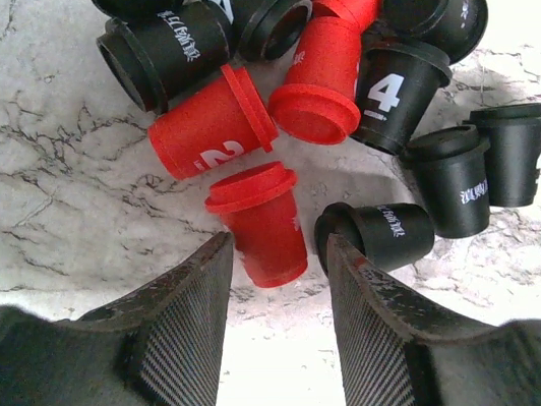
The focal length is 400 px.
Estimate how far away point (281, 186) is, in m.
0.142
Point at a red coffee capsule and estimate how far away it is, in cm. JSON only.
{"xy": [224, 121], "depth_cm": 14.0}
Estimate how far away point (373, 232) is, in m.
0.150
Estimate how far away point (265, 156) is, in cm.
17.3
